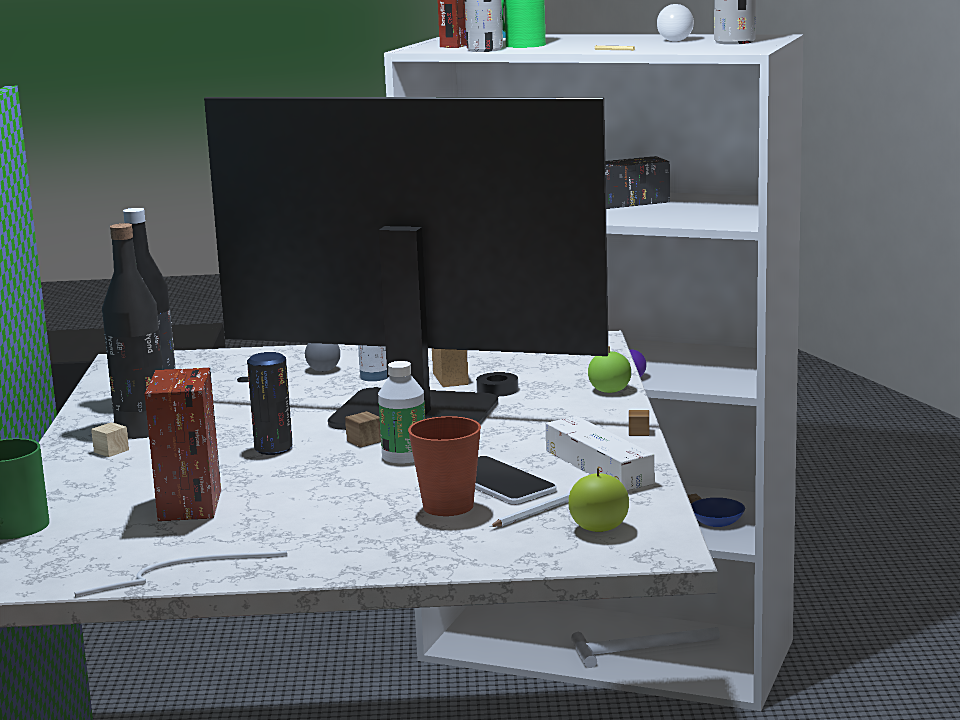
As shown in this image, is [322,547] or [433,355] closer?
[322,547]

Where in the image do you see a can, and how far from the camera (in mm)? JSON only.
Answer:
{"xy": [270, 403], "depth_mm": 2251}

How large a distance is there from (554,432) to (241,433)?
46.4cm

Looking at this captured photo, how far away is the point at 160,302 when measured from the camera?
2.432 m

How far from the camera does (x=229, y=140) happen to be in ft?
7.779

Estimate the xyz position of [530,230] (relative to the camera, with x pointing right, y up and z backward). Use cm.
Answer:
(6.9, 17.8, -228.6)

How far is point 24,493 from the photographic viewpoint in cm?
201.9

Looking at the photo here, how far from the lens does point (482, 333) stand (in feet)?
7.710

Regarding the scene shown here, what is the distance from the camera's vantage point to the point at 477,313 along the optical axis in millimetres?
2343

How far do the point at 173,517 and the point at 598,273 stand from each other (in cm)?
66.3

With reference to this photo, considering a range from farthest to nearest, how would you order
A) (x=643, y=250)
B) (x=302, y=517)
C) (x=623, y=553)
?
1. (x=643, y=250)
2. (x=302, y=517)
3. (x=623, y=553)

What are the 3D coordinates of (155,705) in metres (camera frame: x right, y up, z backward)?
(-0.634, -0.675, -3.249)

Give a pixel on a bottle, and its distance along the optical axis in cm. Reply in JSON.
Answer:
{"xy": [399, 412], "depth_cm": 220.4}

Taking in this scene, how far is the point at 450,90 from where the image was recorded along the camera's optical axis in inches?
129.84

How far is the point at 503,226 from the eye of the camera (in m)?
2.295

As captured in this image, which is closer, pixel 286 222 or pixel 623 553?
pixel 623 553

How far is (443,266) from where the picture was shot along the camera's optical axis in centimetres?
233.7

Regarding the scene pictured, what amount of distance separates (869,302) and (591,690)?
7.015 ft

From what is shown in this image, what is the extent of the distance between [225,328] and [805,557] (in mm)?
1816
